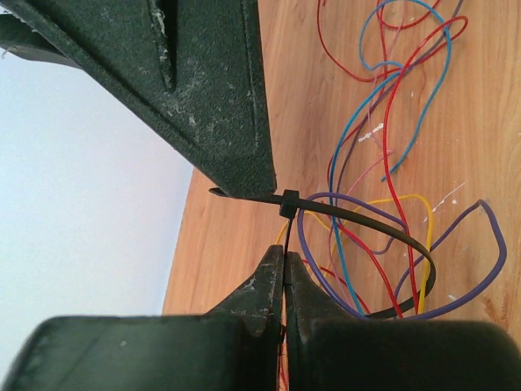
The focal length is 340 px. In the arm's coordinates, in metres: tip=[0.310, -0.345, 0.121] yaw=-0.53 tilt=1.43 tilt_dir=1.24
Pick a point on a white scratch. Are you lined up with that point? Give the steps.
White scratch: pixel (461, 184)
Spot straight below the gripper: (417, 289)
Error right in the image ≈ 0.035 m
Error up in the image ≈ 0.055 m
Image right, in the arm's axes = (cos(yaw), sin(yaw)) = (cos(-0.53), sin(-0.53)) = (0.863, -0.506)
Image up, in the arm's axes = (-sin(yaw), cos(yaw)) = (0.506, 0.863)
Move = error right × image right + error up × image up = 0.035 × (0.863, -0.506) + 0.055 × (0.506, 0.863) = (0.058, 0.030) m
Target = tip + move = (0.310, -0.345) + (0.058, 0.030) = (0.368, -0.315) m
Length of the move = √(0.058² + 0.030²) = 0.065 m
Lined up (within 0.02 m)? 0.065 ≥ 0.02, so no
